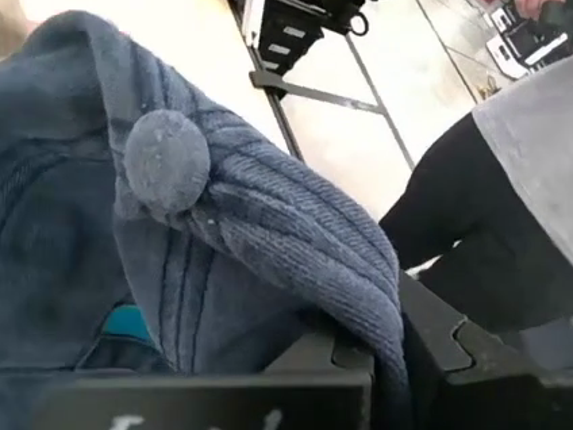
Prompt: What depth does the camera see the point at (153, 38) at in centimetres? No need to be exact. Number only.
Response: 54

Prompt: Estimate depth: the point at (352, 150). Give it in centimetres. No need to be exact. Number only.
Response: 238

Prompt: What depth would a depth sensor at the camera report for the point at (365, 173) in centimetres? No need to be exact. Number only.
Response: 235

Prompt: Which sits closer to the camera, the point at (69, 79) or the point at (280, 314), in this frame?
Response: point at (280, 314)

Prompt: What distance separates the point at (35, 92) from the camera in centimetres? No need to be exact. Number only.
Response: 12

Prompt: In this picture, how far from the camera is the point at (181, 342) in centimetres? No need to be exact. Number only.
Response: 11

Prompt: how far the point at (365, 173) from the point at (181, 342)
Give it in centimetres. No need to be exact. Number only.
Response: 230

